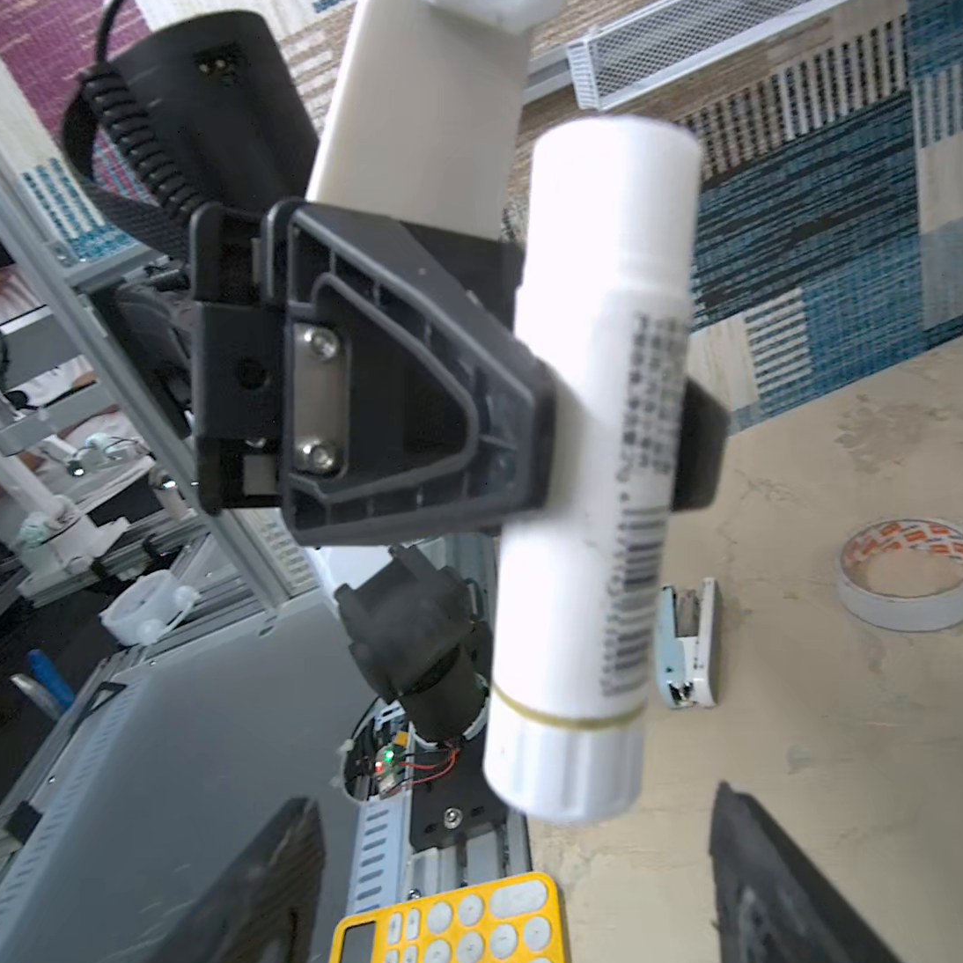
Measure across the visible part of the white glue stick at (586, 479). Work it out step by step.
Physical span ≈ 8.8 cm
Opposite edges: (555, 819), (621, 117)
Apparent span = √((621 - 555)² + (819 - 117)²) = 705 px
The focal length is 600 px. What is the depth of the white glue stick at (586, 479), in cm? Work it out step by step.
Distance from the camera = focal length × physical span / apparent span = 600 × 8.8 / 705 = 7.5 cm
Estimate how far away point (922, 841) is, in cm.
30.4
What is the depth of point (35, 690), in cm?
79.6
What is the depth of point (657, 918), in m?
0.322
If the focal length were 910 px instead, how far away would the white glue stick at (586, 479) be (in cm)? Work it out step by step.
Distance from the camera = focal length × physical span / apparent span = 910 × 8.8 / 705 = 11.4 cm
